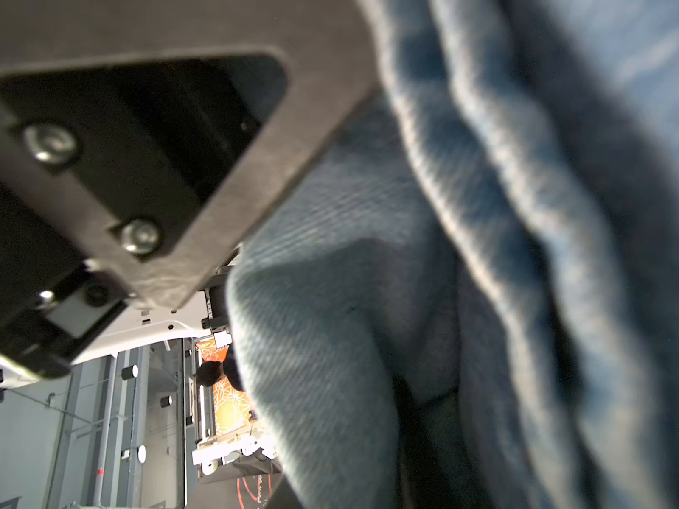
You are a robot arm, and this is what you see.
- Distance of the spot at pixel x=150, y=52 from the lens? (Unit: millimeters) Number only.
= 45
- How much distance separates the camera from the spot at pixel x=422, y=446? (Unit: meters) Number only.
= 0.062
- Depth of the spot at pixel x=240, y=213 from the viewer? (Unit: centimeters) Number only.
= 6.0
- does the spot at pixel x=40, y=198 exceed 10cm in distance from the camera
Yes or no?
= no
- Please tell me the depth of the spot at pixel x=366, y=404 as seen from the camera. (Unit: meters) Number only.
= 0.064
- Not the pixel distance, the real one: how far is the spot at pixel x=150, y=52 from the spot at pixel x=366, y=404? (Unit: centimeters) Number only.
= 7.2
